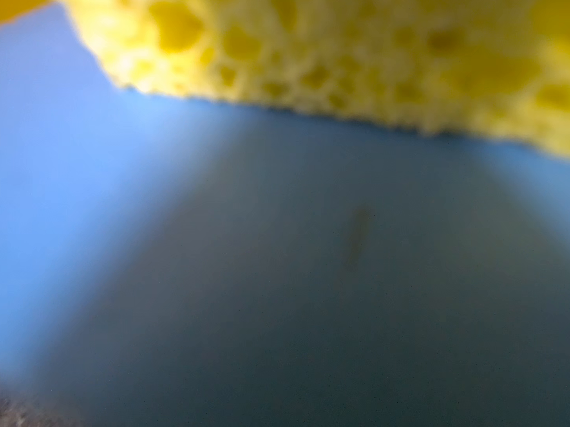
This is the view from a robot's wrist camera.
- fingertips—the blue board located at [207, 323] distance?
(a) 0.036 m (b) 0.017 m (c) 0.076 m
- (a)
